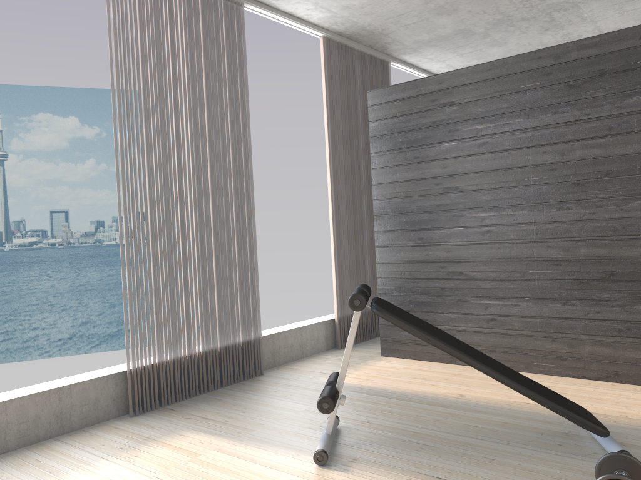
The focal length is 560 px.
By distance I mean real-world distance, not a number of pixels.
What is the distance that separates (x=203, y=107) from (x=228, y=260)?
1062 mm

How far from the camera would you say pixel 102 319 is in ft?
101

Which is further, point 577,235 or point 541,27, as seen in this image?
point 541,27

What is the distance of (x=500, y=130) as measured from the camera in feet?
12.5

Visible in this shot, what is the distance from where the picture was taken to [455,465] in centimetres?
236

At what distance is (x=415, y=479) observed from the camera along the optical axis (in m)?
2.25

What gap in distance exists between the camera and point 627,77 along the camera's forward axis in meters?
3.31

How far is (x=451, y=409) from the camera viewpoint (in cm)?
309

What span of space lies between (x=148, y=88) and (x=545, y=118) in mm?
2535

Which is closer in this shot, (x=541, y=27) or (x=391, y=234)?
(x=391, y=234)

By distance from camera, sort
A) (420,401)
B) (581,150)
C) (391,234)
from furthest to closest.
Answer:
(391,234)
(581,150)
(420,401)

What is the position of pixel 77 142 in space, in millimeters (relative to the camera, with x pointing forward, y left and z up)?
(30507, 13330, 5349)

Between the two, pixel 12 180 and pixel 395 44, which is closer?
pixel 395 44

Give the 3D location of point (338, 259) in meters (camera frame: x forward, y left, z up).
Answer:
(4.85, -0.16, -0.17)

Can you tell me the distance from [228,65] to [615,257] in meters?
2.85

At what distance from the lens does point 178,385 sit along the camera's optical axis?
349 cm

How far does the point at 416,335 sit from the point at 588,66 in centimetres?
219

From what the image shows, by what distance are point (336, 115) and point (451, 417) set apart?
114 inches

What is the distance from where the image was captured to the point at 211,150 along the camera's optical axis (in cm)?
377

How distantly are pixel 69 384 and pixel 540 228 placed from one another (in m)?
3.02

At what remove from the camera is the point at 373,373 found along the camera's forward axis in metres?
3.96

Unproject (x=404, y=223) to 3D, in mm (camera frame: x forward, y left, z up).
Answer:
(4305, -648, 129)

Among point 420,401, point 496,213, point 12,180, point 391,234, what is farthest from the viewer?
point 12,180
